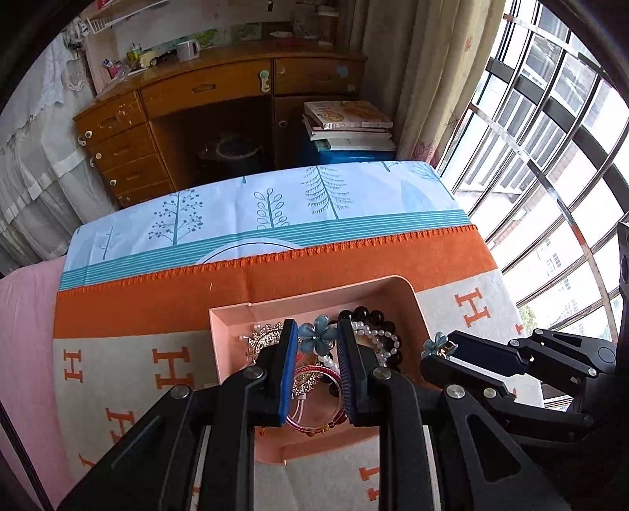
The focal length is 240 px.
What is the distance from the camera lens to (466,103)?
1.220 ft

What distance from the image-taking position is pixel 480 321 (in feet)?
0.79

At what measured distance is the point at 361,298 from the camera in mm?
228

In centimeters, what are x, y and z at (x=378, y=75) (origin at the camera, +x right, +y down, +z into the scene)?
(23.6, -68.7, 64.3)

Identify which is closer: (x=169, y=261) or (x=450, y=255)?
(x=169, y=261)

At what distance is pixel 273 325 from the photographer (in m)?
0.22

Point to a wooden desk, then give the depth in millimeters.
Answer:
[220, 98], 672 millimeters

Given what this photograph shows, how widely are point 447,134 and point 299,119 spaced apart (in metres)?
0.57

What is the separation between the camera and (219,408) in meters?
0.06

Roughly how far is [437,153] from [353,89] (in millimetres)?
471

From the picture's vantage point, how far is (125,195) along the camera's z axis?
87.4 cm

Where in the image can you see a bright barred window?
(550, 130)

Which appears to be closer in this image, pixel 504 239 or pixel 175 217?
pixel 175 217

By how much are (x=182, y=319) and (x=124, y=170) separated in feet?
3.31

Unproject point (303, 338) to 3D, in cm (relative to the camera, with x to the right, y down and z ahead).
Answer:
(-0.5, 3.9, 12.8)

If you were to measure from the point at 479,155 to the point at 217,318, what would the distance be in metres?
0.85

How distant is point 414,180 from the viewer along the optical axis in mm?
351

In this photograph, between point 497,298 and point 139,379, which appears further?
point 497,298

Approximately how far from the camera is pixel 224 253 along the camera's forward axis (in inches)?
10.45
